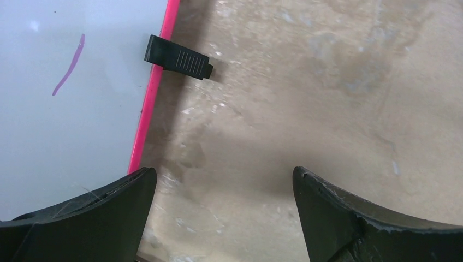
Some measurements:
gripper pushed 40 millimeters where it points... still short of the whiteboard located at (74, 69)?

Yep.

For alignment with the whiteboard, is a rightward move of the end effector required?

Nope.

